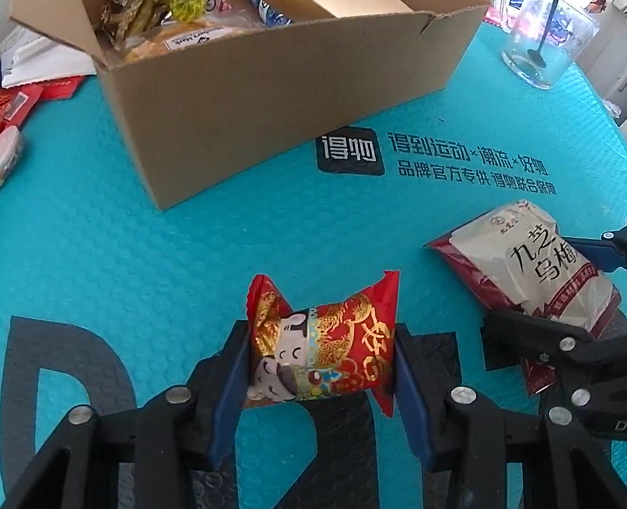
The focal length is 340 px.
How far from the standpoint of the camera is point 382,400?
0.11 m

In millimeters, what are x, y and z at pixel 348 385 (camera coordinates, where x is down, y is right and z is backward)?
(40, 10, -98)

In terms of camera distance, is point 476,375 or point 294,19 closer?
point 476,375

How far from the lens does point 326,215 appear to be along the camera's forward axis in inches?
6.59

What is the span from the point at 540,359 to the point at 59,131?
29.2 cm

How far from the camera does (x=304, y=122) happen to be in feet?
0.54

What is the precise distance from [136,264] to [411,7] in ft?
0.88

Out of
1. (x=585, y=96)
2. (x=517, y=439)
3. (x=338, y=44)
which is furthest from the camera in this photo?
(x=585, y=96)

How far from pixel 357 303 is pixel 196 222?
9.1 centimetres

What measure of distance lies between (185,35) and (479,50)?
294 millimetres

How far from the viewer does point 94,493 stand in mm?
46

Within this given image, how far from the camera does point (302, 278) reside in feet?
0.50

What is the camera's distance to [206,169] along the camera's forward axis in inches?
5.79

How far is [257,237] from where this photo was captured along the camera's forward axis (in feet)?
0.52

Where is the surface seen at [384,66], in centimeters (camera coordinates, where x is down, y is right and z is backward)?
(-9.6, 3.6, -15.3)

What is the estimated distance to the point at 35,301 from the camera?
0.408 feet

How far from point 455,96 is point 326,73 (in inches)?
6.03

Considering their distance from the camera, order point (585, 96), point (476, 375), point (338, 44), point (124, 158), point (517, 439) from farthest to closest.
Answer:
1. point (585, 96)
2. point (124, 158)
3. point (476, 375)
4. point (338, 44)
5. point (517, 439)

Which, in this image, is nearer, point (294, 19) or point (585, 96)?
point (294, 19)

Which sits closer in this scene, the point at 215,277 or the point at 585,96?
the point at 215,277

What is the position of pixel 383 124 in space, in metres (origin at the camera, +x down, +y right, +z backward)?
(-0.083, 0.045, -0.203)

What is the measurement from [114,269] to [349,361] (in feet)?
0.37

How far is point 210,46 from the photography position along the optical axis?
0.09 metres
